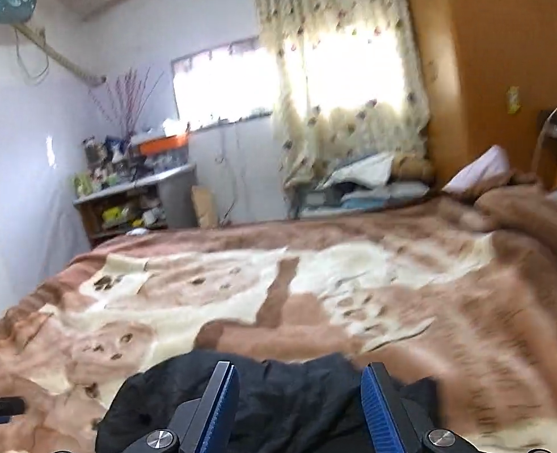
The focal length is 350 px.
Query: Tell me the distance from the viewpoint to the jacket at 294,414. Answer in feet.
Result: 1.4 feet
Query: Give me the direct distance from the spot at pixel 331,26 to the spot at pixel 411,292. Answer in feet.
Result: 5.4 feet
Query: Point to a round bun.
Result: not in view
